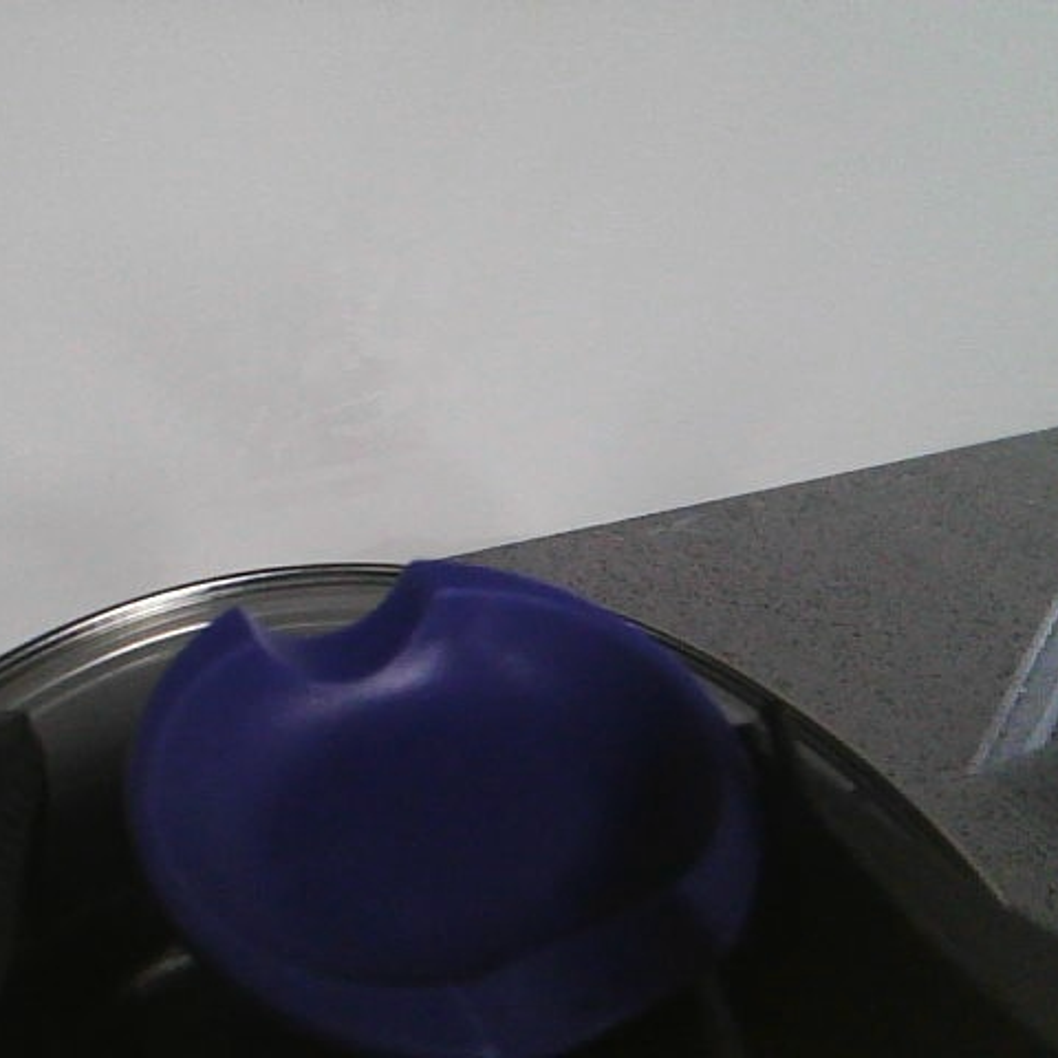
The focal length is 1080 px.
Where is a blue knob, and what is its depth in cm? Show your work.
Position in the image: (452, 825)
Edge pixels: (128, 810), (752, 810)
Size in pixels = 752 - 128 = 624 px
Physical size ~ 5.9 cm
Depth = focal length * physical size / size in pixels = 1080 * 5.9 / 624 = 10.2 cm
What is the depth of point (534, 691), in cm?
11.9
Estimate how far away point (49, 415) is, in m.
0.351
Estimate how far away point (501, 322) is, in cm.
40.0
